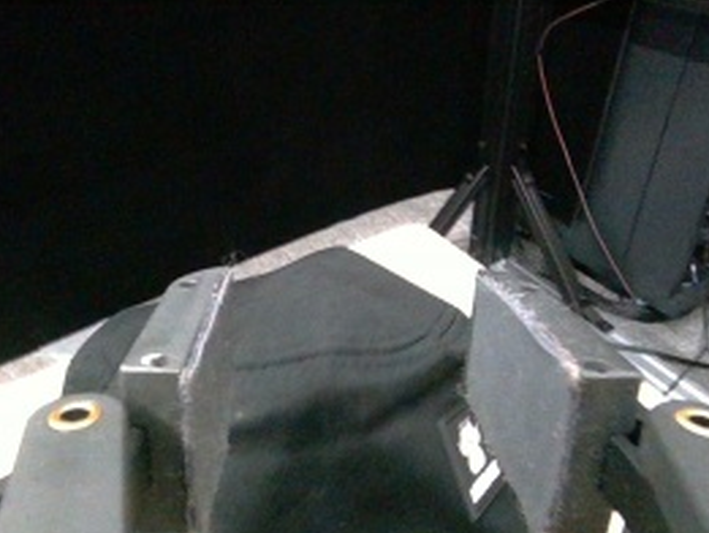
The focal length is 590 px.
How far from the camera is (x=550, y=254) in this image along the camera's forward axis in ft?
4.689

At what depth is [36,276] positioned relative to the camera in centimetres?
111.4

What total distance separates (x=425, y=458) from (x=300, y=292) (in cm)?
6.1

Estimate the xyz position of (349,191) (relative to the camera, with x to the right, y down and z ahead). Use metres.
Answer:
(-0.016, -0.177, 1.413)

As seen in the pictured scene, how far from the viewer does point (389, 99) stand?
133.2cm

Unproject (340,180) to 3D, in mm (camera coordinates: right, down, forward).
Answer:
(-35, -199, 1384)

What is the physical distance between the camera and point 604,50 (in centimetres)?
121.3

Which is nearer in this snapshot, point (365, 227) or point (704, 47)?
point (704, 47)

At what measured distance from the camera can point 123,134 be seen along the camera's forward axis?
1.062m

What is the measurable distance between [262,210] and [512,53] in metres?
0.625

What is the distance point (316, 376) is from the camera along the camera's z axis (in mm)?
158

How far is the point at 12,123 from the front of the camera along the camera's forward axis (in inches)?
37.22

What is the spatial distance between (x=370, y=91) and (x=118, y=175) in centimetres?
56.5

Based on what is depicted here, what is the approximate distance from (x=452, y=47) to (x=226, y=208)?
2.013 ft

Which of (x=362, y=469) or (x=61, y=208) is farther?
(x=61, y=208)

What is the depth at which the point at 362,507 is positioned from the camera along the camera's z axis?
0.163 m

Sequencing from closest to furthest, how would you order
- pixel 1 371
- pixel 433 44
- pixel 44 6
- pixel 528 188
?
pixel 44 6 < pixel 1 371 < pixel 433 44 < pixel 528 188

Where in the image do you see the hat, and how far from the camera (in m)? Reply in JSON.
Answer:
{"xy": [343, 485], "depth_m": 0.160}
